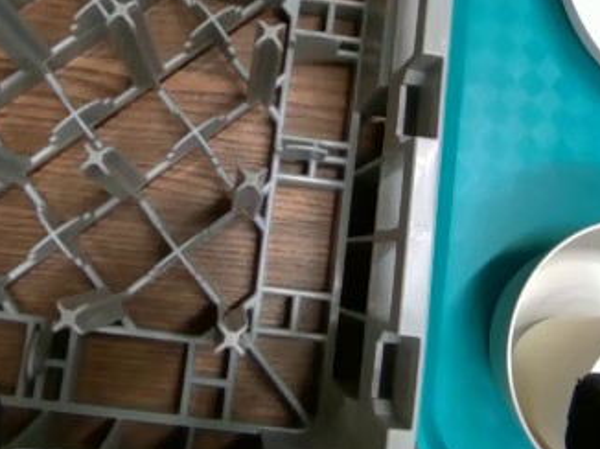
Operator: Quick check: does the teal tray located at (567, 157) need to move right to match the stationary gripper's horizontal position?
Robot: No
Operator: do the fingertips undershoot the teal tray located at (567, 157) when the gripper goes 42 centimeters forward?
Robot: No
